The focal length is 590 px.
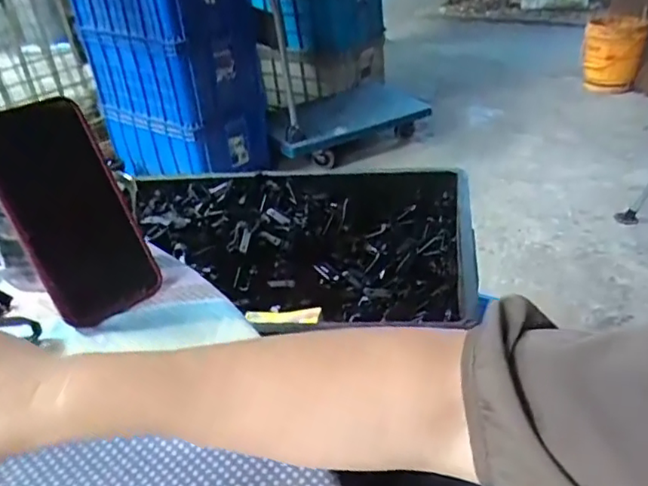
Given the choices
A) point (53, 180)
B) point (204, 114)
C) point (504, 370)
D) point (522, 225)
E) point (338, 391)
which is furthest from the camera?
point (204, 114)

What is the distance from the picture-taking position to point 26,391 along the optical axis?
29.1cm

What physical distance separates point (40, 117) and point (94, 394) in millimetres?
239

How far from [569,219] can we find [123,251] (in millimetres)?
2041

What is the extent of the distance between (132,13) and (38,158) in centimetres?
203.9

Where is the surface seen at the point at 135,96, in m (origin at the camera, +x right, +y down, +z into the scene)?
(-0.776, -0.603, 2.501)

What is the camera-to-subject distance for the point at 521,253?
1944mm

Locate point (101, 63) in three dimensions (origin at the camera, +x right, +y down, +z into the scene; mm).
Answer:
(-933, -758, 2558)

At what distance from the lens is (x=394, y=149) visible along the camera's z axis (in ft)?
8.727

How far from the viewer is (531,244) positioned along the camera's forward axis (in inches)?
77.72

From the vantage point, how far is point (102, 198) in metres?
0.458

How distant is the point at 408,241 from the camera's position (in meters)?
0.970

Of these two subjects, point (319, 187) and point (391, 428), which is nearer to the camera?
point (391, 428)

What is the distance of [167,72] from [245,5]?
0.420m

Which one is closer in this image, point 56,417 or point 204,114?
point 56,417

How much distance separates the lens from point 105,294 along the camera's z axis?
1.483 feet

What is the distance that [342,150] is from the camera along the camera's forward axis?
8.566ft

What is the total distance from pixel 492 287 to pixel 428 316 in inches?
45.15

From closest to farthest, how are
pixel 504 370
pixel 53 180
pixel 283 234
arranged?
pixel 504 370 < pixel 53 180 < pixel 283 234

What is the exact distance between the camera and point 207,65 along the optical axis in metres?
2.296

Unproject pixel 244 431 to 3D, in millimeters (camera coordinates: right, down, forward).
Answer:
(-41, 97, 308)

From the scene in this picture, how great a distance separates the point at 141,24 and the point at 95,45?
1.321ft

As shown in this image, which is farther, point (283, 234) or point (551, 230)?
point (551, 230)
